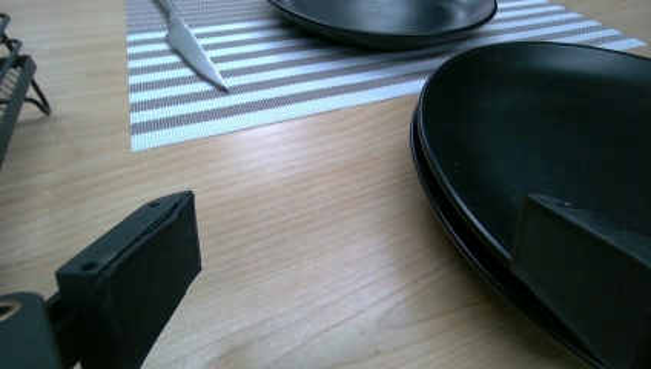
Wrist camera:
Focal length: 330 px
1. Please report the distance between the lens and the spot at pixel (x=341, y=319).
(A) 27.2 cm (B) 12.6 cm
(B) 12.6 cm
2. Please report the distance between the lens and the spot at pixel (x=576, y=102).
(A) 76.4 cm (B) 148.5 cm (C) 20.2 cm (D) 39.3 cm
(C) 20.2 cm
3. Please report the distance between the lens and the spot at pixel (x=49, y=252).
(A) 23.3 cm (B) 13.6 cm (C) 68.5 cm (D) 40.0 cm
(B) 13.6 cm
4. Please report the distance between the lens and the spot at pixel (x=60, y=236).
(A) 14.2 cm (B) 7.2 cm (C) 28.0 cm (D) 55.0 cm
(A) 14.2 cm
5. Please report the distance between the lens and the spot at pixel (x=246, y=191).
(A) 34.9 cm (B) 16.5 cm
(B) 16.5 cm
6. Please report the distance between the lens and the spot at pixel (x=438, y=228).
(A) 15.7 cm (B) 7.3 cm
(A) 15.7 cm
